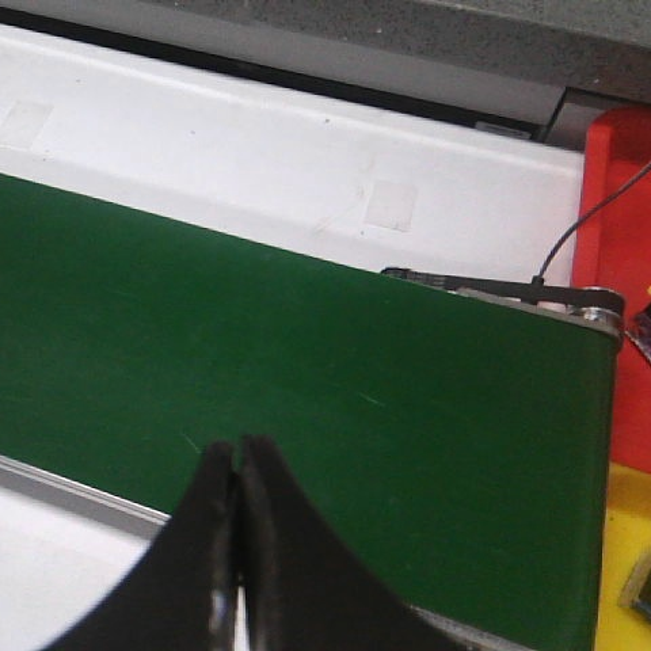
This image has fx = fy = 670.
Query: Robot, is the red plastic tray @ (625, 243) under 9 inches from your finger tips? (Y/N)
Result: N
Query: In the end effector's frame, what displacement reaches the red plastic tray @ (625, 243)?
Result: right: 9.5 inches, down: 1.5 inches, forward: 12.4 inches
